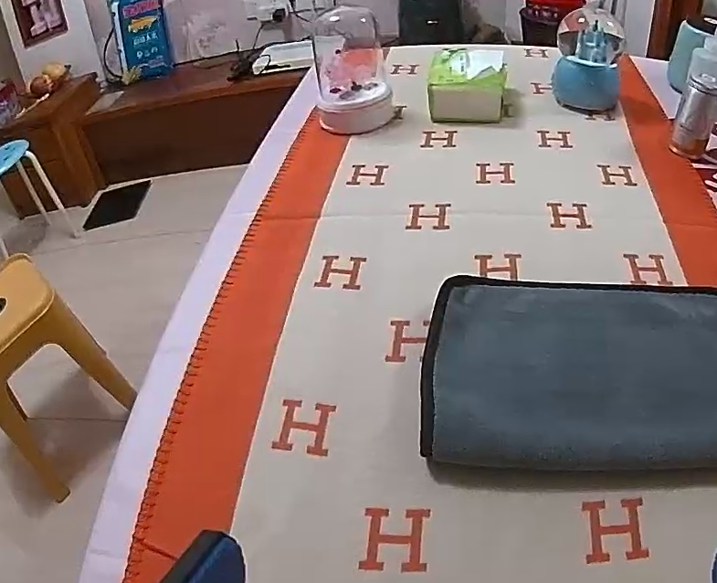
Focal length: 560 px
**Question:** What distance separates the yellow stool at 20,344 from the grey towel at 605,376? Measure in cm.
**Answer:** 117.0 centimeters

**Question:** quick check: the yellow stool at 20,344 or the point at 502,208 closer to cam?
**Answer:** The point at 502,208

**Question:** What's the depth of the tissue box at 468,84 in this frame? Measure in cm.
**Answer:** 70.5 centimeters

